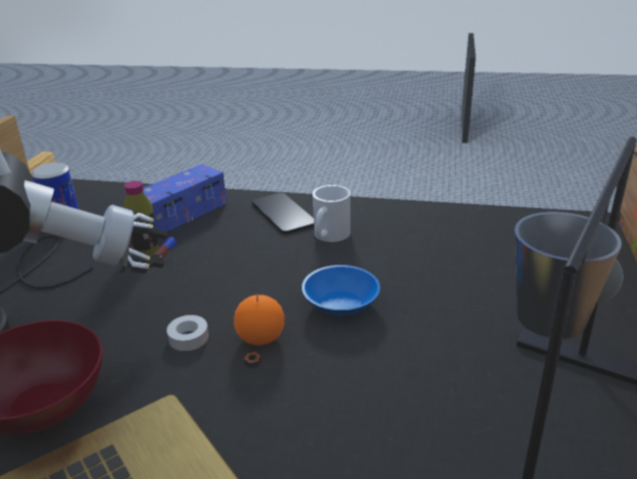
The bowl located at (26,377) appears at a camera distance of 32.2 inches.
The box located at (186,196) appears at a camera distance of 46.3 inches.
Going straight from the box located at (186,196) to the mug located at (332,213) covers 11.4 inches.
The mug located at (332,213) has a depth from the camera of 43.1 inches.
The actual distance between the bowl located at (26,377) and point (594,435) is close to 27.9 inches.
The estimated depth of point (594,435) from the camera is 28.9 inches.
